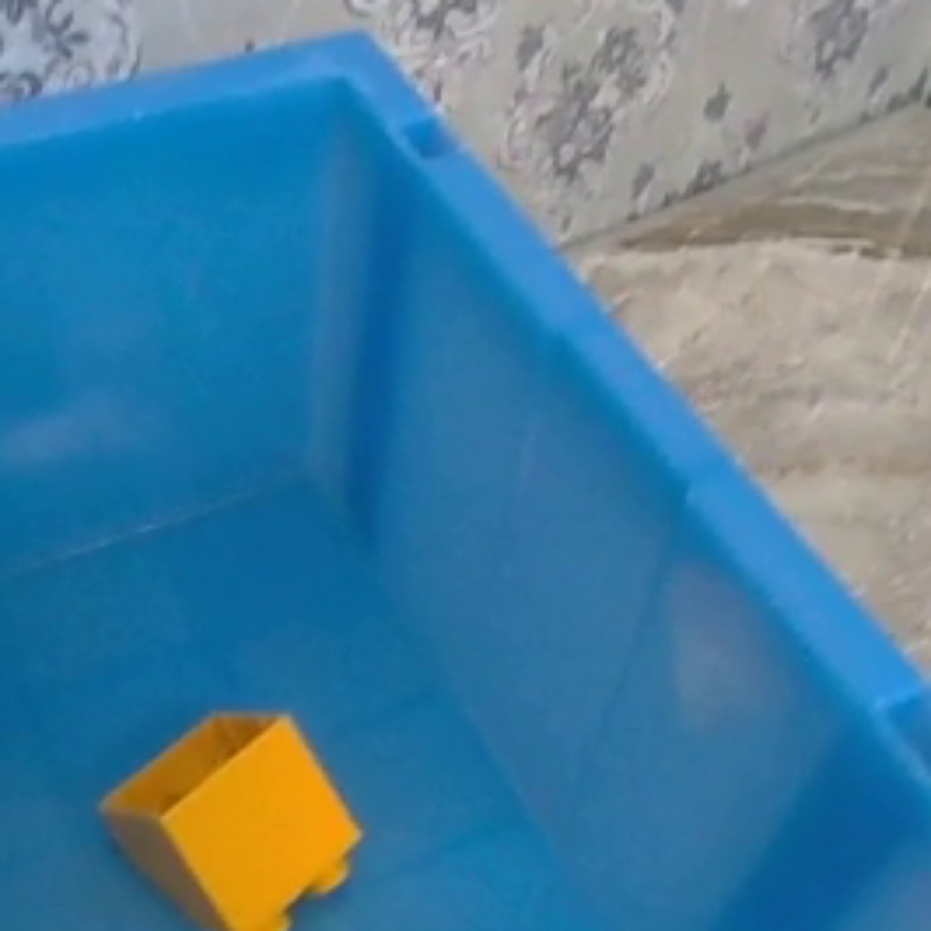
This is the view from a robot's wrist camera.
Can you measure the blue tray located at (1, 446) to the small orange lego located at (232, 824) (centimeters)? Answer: 9.4 centimeters
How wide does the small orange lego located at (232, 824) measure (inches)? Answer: 1.4 inches
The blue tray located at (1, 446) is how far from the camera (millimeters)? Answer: 282 millimeters
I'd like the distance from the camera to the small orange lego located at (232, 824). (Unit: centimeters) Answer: 24.8 centimeters
